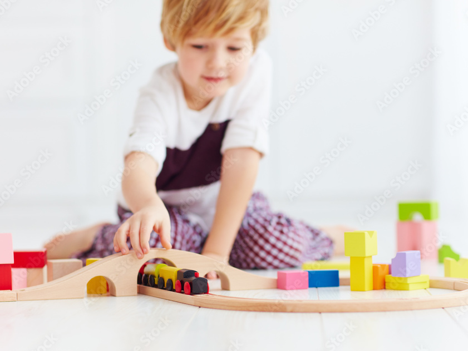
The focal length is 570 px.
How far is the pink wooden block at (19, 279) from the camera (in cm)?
88.4
